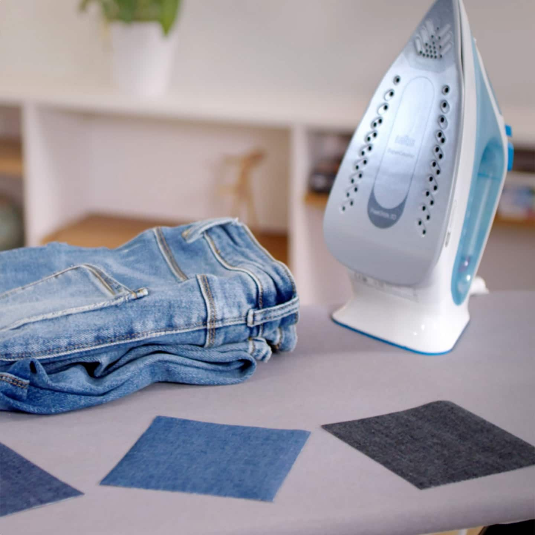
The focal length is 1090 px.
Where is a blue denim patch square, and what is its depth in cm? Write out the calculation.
Pixel: (210, 459)
Endpoints: (120, 461), (298, 454)
Apparent size = sqrt((298 - 120)^2 + (461 - 454)^2) = 178 px
True size ≈ 12.8 cm
Depth = focal length * true size / apparent size = 1090 * 12.8 / 178 = 78.4 cm
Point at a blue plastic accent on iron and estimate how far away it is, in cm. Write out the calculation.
Pixel: (479, 191)
Endpoints: (462, 302), (473, 41)
Apparent size = sqrt((473 - 462)^2 + (302 - 41)^2) = 261 px
True size ≈ 22.5 cm
Depth = focal length * true size / apparent size = 1090 * 22.5 / 261 = 94.0 cm
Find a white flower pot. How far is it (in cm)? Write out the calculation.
Pixel: (142, 57)
Endpoints: (135, 22), (149, 96)
Apparent size = sqrt((149 - 135)^2 + (96 - 22)^2) = 75 px
True size ≈ 11.4 cm
Depth = focal length * true size / apparent size = 1090 * 11.4 / 75 = 165.7 cm
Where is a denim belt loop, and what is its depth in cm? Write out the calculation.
Pixel: (272, 312)
Endpoints: (247, 320), (298, 304)
Apparent size = sqrt((298 - 247)^2 + (320 - 304)^2) = 53 px
True size ≈ 4.3 cm
Depth = focal length * true size / apparent size = 1090 * 4.3 / 53 = 88.4 cm
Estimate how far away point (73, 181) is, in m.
1.833
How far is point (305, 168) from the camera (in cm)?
162.2
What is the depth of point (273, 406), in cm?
83.7
